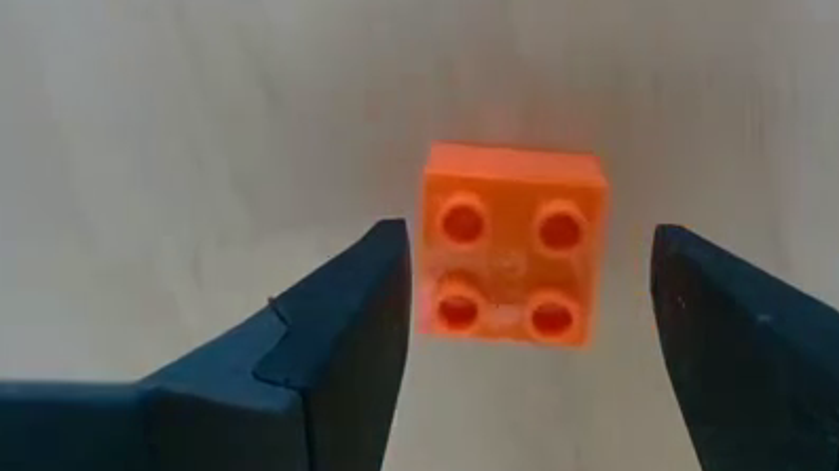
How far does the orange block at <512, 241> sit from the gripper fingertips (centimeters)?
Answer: The gap is 0.5 cm.
